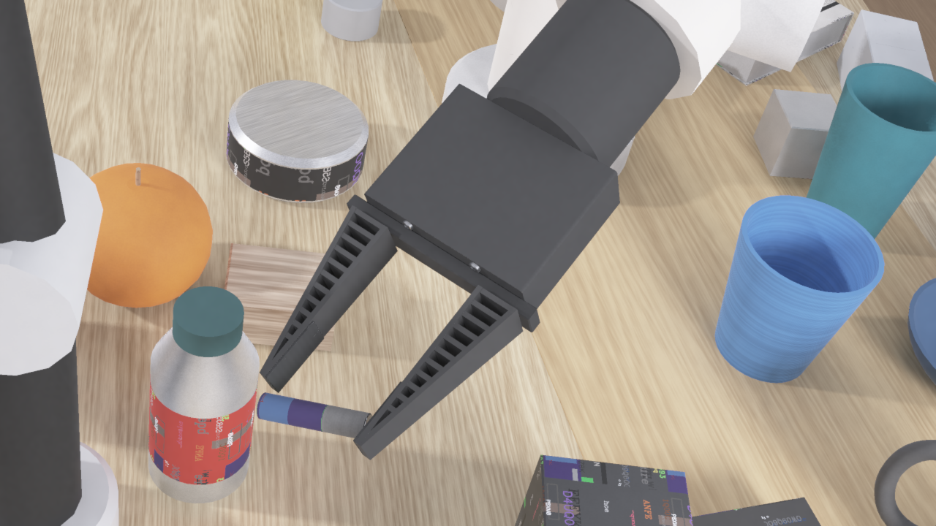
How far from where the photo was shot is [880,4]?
2.905 metres

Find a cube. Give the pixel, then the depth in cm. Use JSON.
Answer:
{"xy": [794, 132], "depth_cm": 84.7}

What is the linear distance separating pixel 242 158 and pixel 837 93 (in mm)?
475

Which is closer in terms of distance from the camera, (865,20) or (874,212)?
(874,212)

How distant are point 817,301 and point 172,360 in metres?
0.334

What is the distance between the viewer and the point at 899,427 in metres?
0.722

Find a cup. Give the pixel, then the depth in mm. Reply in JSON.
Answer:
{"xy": [875, 147], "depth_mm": 768}

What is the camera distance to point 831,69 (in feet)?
3.261

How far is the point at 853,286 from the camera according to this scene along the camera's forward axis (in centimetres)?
71.2

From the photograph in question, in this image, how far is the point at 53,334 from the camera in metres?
0.435

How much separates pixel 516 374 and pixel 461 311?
0.219 meters

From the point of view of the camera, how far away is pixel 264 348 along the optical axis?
677mm

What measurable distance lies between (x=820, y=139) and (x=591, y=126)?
1.311ft

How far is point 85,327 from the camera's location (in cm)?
66.5

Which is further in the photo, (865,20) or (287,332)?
(865,20)

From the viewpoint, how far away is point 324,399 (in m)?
0.660

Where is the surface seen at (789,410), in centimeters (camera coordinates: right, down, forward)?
(18.1, 8.3, 71.5)

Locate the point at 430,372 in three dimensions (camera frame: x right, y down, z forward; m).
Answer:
(-0.015, 0.042, 0.489)

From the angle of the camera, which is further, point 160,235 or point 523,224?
point 160,235
